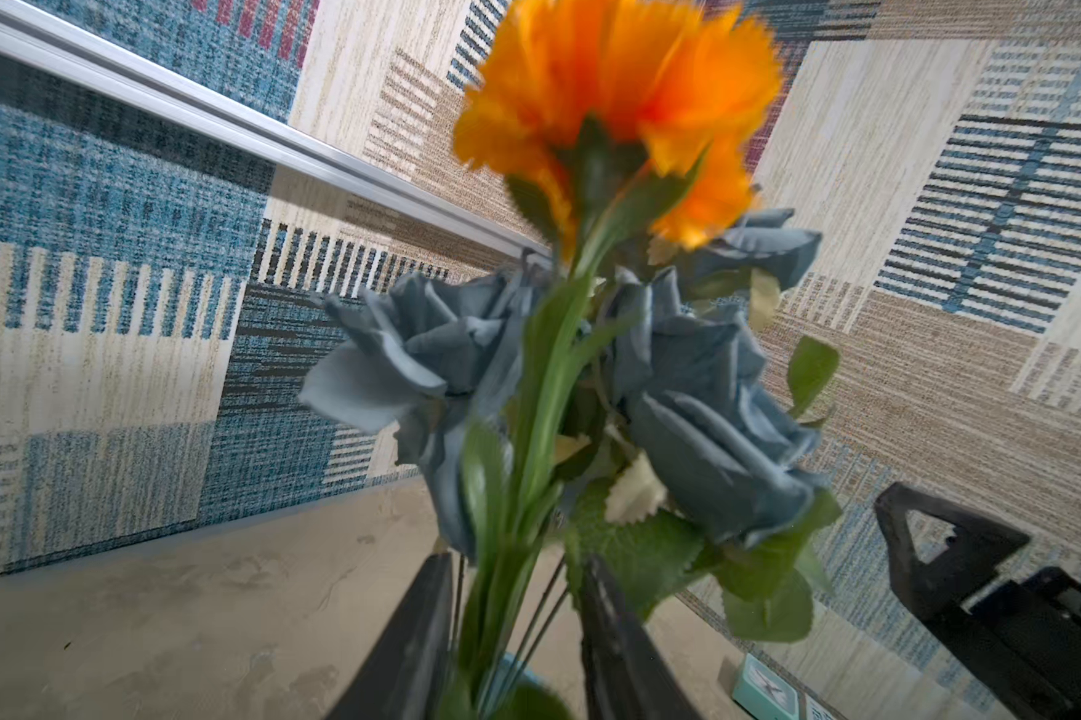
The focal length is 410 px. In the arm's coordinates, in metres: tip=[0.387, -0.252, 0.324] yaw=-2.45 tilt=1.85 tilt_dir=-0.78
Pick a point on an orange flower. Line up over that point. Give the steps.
Orange flower: at (678, 77)
Where the gripper would land: (510, 577)
Gap right in the picture ~ 0.001 m
Gap up in the picture ~ 0.009 m
Picture right, in the arm's axes = (cos(yaw), sin(yaw)) = (cos(-2.45), sin(-2.45)) = (-0.770, -0.638)
Picture up, in the arm's axes = (-sin(yaw), cos(yaw)) = (0.638, -0.770)
Move = gap right * picture right + gap up * picture up = 0.001 * (-0.770, -0.638) + 0.009 * (0.638, -0.770) = (0.005, -0.008) m
New position = tip + move = (0.387, -0.252) + (0.005, -0.008) = (0.392, -0.260) m
Length of the move = sqrt(0.005**2 + (-0.008)**2) = 0.009 m
Lined up before moving (within 0.02 m)? 0.009 < 0.02, so yes
